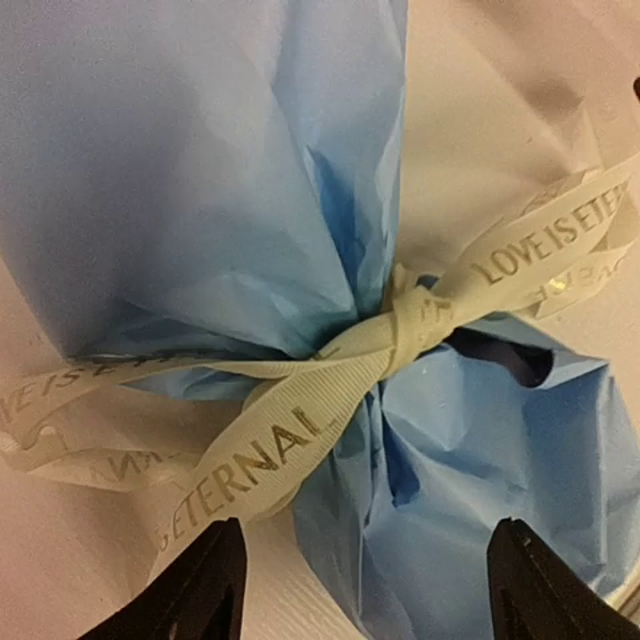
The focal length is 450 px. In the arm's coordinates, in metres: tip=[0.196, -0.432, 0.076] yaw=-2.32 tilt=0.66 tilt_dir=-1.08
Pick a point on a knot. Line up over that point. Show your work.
Knot: at (424, 319)
Where the gripper would land: (352, 513)
Error right in the image ≈ 0.017 m
Error up in the image ≈ 0.052 m
Image right, in the arm's axes = (cos(yaw), sin(yaw)) = (cos(-2.32), sin(-2.32)) = (-0.681, -0.732)
Image up, in the arm's axes = (-sin(yaw), cos(yaw)) = (0.732, -0.681)
Move = error right · image right + error up · image up = 0.017 · (-0.681, -0.732) + 0.052 · (0.732, -0.681) = (0.026, -0.048) m
New position = tip + move = (0.196, -0.432) + (0.026, -0.048) = (0.222, -0.480) m
Distance to move = √(0.026² + (-0.048)²) = 0.055 m
Lined up before moving (within 0.02 m)? 0.055 ≥ 0.02, so no
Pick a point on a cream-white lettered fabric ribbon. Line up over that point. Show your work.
Cream-white lettered fabric ribbon: at (575, 232)
Where the gripper would land: (352, 513)
Error right in the image ≈ 0.077 m
Error up in the image ≈ 0.087 m
Image right, in the arm's axes = (cos(yaw), sin(yaw)) = (cos(-2.32), sin(-2.32)) = (-0.681, -0.732)
Image up, in the arm's axes = (-sin(yaw), cos(yaw)) = (0.732, -0.681)
Move = error right · image right + error up · image up = 0.077 · (-0.681, -0.732) + 0.087 · (0.732, -0.681) = (0.011, -0.116) m
New position = tip + move = (0.196, -0.432) + (0.011, -0.116) = (0.207, -0.548) m
Distance to move = √(0.011² + (-0.116)²) = 0.117 m
Lined up before moving (within 0.02 m)? 0.117 ≥ 0.02, so no
